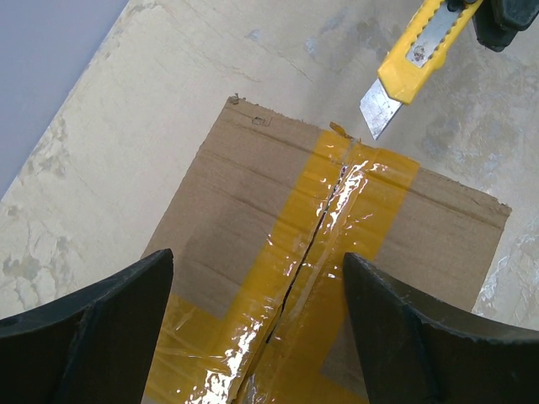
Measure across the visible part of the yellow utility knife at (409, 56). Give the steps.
Actual size ≈ 2.2 cm
Edges: (394, 46), (432, 72)
Size in the image = sqrt((432 - 394)^2 + (72 - 46)^2) = 46 px
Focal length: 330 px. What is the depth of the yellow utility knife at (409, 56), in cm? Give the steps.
Distance from the camera = focal length * actual size / size in the image = 330 * 2.2 / 46 = 15.8 cm
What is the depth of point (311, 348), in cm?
14.8
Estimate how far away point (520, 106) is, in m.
0.332
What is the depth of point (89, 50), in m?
0.411
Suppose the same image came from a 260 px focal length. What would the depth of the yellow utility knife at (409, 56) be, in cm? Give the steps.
Distance from the camera = focal length * actual size / size in the image = 260 * 2.2 / 46 = 12.4 cm
